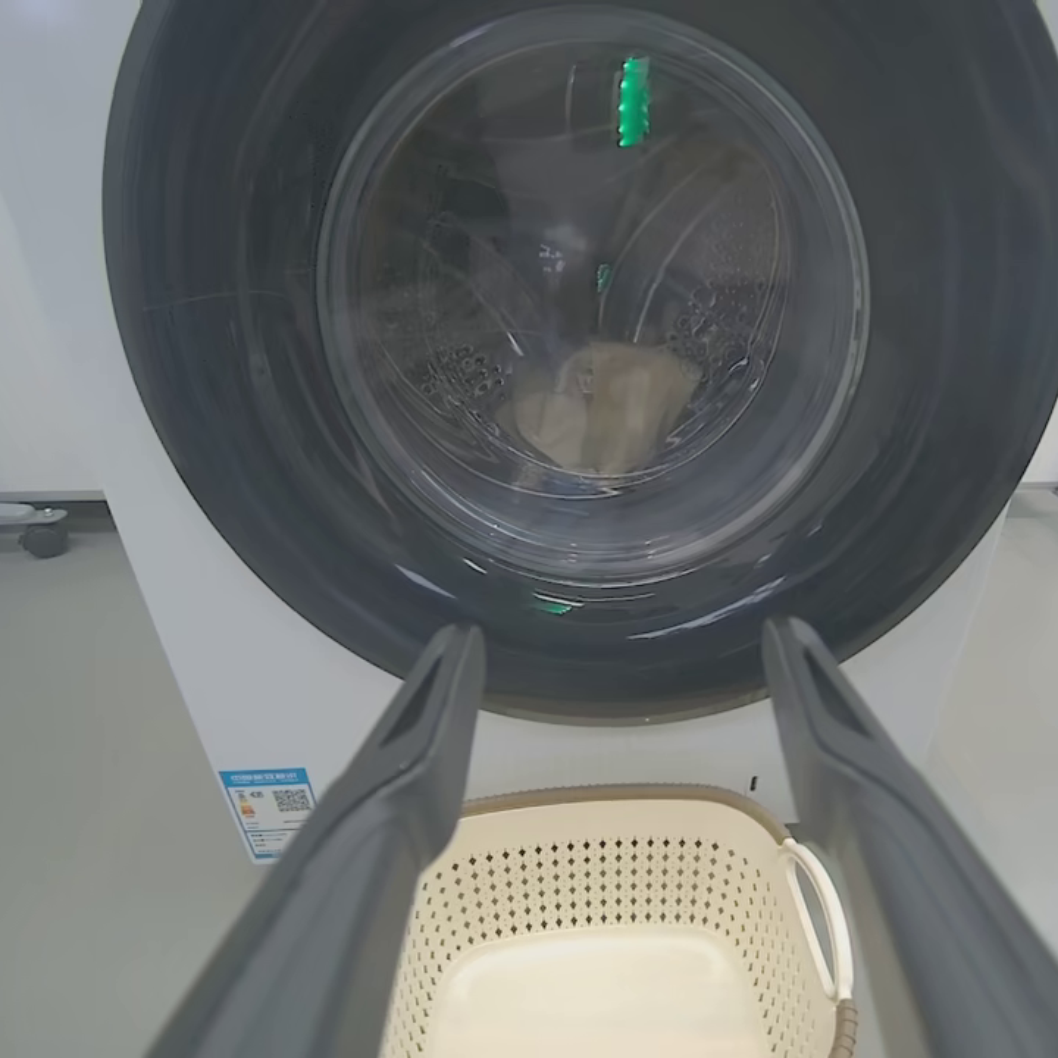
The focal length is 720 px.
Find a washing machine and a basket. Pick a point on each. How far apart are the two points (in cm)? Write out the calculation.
Washing machine: pixel (548, 240), depth ≈ 42.1 cm
Basket: pixel (614, 942), depth ≈ 53.7 cm
Difference across the image ≈ 47.9 cm
Depth difference = 53.7 − 42.1 = 11.6 cm
Total distance = √(difference across the image² + depth difference²) = √(47.9² + 11.6²) = 49.3 cm
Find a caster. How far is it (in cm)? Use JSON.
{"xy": [46, 538], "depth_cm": 85.2}
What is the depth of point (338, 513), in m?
0.426
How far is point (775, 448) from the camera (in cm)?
45.5
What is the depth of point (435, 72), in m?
0.344
